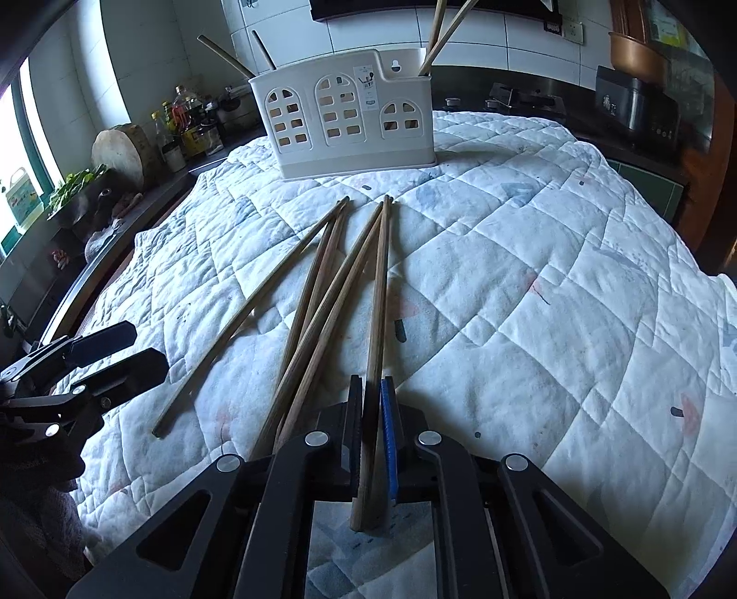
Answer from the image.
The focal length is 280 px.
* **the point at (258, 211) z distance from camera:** 278 millimeters.
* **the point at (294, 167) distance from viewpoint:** 299 millimeters.
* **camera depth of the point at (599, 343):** 121 millimeters.
